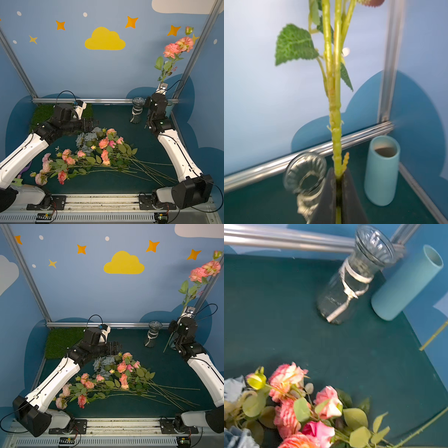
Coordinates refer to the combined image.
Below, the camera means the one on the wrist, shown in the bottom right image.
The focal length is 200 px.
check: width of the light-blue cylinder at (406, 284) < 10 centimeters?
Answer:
Yes.
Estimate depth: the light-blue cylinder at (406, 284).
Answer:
Roughly 537 millimeters from the viewpoint.
